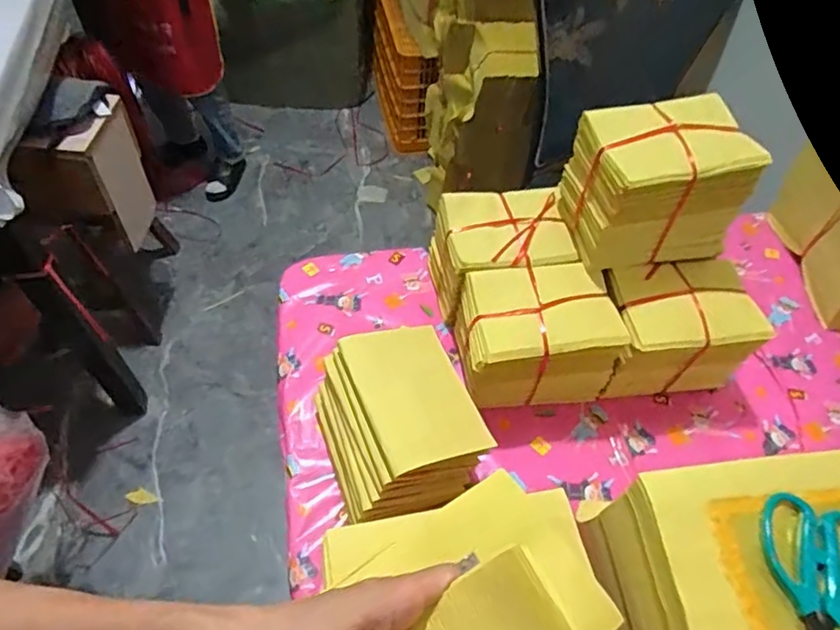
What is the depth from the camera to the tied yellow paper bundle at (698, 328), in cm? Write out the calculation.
Edge pixels: (729, 261), (601, 397)
Physical span across the line of sight ≈ 23.3 cm
Span in the image = √((729 − 601)² + (397 − 261)²) = 187 px
Focal length ≈ 570 px
Depth = focal length × physical span / span in the image = 570 × 23.3 / 187 = 71.0 cm
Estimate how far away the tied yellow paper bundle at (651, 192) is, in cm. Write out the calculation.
Edge pixels: (566, 165), (770, 165)
Physical span across the line of sight ≈ 23.3 cm
Span in the image = 770 − 566 = 204 px
Depth = focal length × physical span / span in the image = 570 × 23.3 / 204 = 65.1 cm
